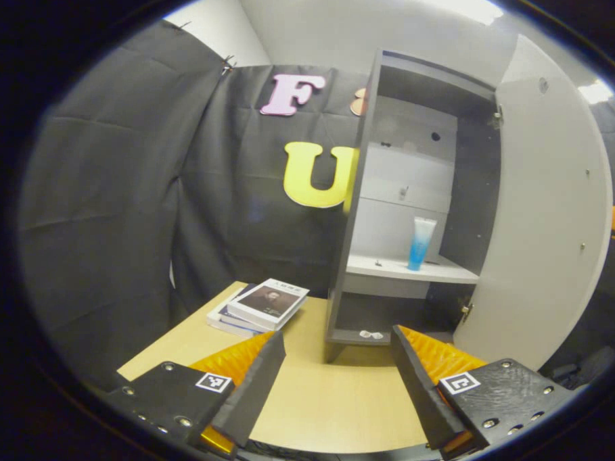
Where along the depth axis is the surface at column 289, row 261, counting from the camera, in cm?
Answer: 107.4cm
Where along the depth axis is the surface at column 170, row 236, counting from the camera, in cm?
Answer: 98.9cm
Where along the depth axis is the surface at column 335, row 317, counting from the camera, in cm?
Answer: 51.5cm
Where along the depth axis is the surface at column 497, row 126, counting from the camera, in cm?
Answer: 39.0cm
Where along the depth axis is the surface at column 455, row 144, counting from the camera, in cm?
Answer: 70.8cm
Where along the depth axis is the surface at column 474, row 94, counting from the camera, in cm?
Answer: 39.1cm
